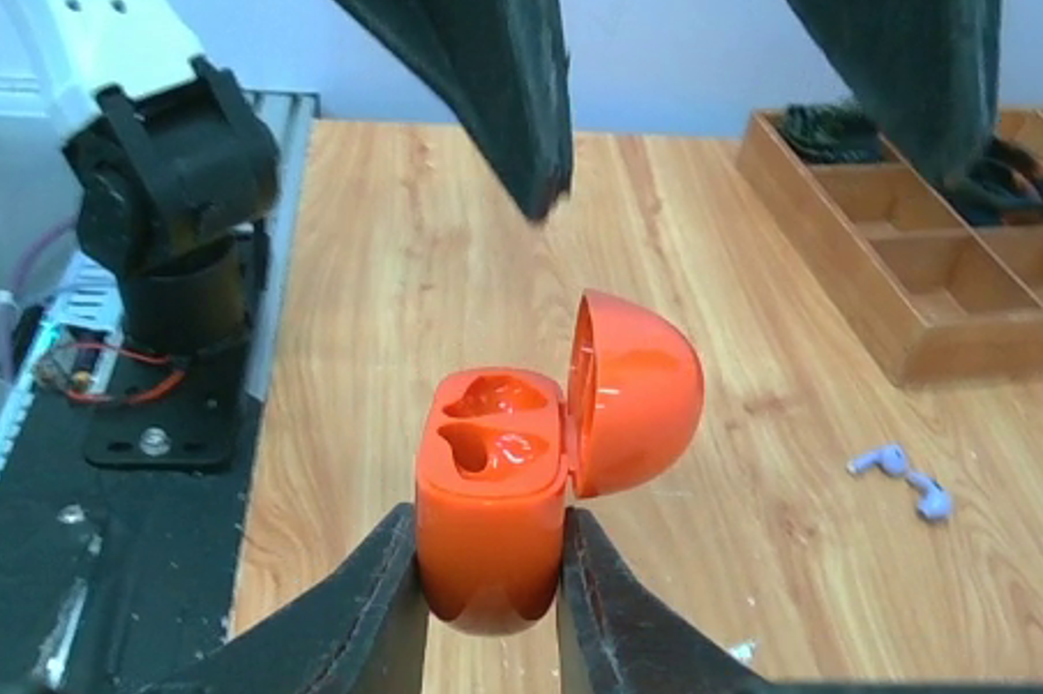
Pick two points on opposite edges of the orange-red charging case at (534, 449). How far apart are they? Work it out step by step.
Real size ≈ 4.9 cm
Edges: (423, 580), (652, 312)
Size in pixels = √((652 − 423)² + (580 − 312)²) = 353 px
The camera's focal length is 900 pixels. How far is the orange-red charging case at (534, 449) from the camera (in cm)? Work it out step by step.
Distance from the camera = focal length × real size ÷ size in pixels = 900 × 4.9 ÷ 353 = 12.5 cm
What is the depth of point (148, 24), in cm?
39.1
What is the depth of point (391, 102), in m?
0.737
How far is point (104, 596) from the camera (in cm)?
38.6
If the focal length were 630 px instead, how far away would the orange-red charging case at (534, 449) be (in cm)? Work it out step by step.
Distance from the camera = focal length × real size ÷ size in pixels = 630 × 4.9 ÷ 353 = 8.7 cm
